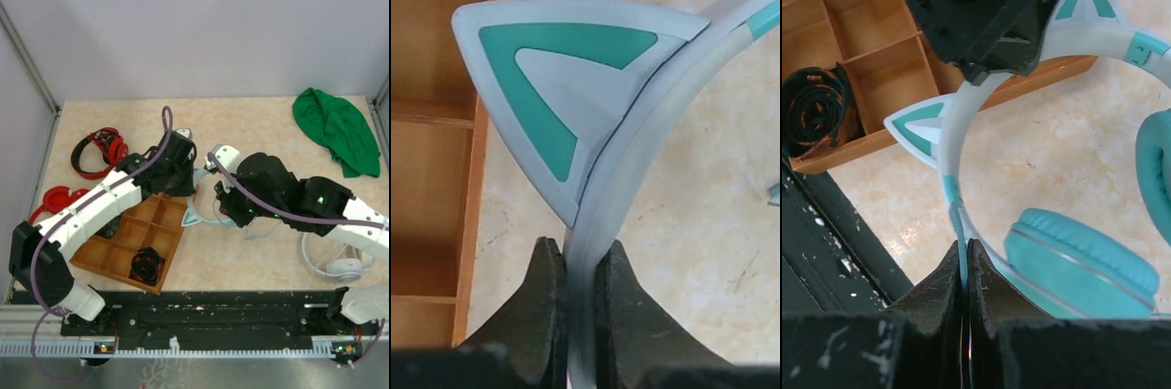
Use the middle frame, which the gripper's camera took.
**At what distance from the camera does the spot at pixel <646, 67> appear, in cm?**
11.4

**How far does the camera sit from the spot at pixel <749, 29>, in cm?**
10.9

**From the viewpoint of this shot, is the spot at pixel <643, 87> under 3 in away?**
Nope

